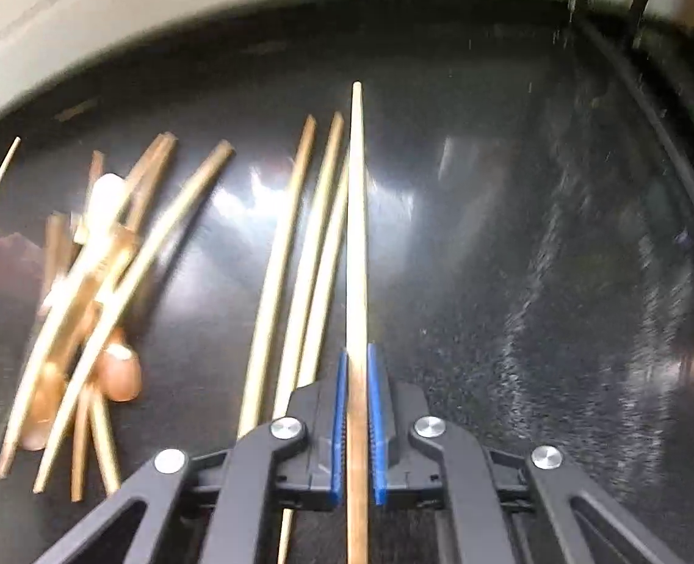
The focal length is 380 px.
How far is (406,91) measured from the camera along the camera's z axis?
0.223 m

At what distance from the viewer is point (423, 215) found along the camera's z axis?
190 mm

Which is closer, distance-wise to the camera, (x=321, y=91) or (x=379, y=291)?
(x=379, y=291)

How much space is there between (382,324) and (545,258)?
93 millimetres

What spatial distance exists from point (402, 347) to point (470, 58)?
0.714 ft

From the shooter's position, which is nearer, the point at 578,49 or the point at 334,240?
the point at 334,240

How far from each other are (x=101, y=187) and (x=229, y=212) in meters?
0.096

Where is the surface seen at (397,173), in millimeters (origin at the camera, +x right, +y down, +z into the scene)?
(28, -60, 201)

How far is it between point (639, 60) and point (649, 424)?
303 mm

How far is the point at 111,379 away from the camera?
0.531 ft

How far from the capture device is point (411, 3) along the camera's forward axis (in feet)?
0.748

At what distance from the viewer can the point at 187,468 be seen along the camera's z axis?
0.064 metres

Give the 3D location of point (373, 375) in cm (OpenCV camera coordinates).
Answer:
(0.8, 2.6, 10.4)

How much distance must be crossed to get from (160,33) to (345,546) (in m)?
0.361

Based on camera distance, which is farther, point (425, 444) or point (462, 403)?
point (462, 403)

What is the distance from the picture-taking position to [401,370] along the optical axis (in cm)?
16.5

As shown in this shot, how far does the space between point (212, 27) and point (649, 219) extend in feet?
1.120

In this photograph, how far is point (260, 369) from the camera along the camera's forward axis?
0.550ft

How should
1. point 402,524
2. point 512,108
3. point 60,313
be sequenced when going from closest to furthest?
point 402,524 < point 60,313 < point 512,108

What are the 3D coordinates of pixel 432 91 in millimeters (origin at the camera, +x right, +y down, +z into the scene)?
(57, -126, 222)

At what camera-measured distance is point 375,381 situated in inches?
3.93

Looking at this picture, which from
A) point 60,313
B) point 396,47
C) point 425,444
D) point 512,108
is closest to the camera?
point 425,444

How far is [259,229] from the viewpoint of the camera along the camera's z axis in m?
0.195
